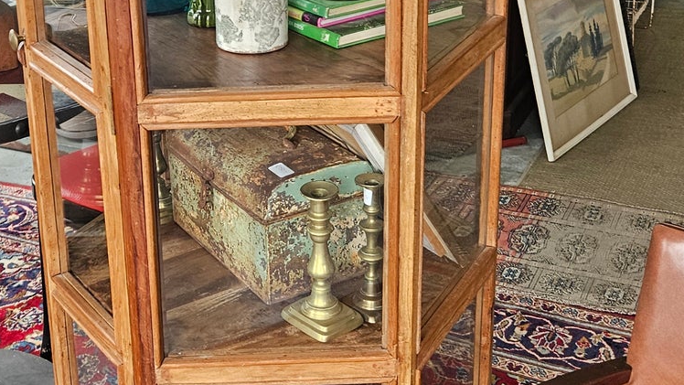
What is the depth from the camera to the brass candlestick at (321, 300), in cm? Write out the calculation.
Opposite edges: (302, 186), (331, 340)
Physical size across the line of sight ≈ 24.7 cm
Size in pixels = sqrt((331 - 302)^2 + (340 - 186)^2) = 157 px
Focal length ≈ 1180 px
Depth = focal length * physical size / size in pixels = 1180 * 24.7 / 157 = 185.6 cm
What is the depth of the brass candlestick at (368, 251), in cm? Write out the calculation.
Opposite edges: (370, 172), (367, 324)
Physical size across the line of sight ≈ 23.4 cm
Size in pixels = sqrt((370 - 367)^2 + (324 - 172)^2) = 152 px
Depth = focal length * physical size / size in pixels = 1180 * 23.4 / 152 = 181.7 cm
